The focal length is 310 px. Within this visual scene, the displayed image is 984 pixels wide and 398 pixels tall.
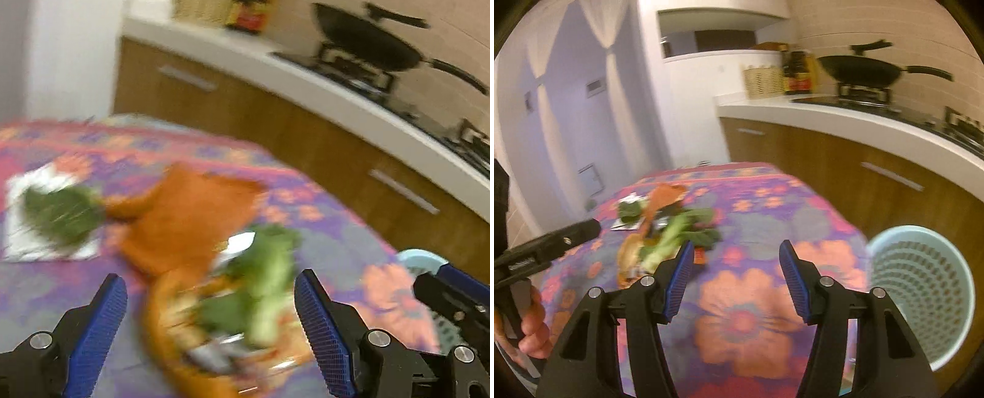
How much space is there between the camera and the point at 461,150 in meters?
0.624

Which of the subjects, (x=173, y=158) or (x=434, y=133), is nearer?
(x=173, y=158)

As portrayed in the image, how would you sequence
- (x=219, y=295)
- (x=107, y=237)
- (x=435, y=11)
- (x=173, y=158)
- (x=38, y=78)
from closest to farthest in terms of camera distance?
1. (x=219, y=295)
2. (x=107, y=237)
3. (x=173, y=158)
4. (x=38, y=78)
5. (x=435, y=11)

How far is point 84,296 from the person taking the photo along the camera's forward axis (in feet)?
0.621

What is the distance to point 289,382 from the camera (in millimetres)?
188

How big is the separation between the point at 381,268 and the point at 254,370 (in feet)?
0.701

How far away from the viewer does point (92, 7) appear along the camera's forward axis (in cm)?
51.3

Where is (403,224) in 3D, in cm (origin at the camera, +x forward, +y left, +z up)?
(53.1, -29.8, -4.6)

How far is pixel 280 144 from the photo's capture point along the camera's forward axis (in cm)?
58.9

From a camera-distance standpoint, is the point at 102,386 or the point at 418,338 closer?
the point at 102,386

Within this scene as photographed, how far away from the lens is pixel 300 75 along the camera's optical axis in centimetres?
50.7

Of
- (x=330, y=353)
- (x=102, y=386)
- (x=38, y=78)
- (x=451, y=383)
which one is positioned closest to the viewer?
(x=451, y=383)

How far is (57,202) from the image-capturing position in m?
0.207

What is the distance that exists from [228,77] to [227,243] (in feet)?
1.496

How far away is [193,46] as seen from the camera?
57.4 centimetres

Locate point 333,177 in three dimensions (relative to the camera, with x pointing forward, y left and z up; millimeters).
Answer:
(564, -165, 40)

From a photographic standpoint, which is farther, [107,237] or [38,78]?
[38,78]

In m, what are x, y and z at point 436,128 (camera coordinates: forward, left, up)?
(0.582, -0.422, 0.151)

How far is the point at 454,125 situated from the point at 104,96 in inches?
42.72

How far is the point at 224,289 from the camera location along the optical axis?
0.201 metres

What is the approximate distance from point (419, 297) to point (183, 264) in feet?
0.505

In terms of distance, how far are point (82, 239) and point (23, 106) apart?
508mm

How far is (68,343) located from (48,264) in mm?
161
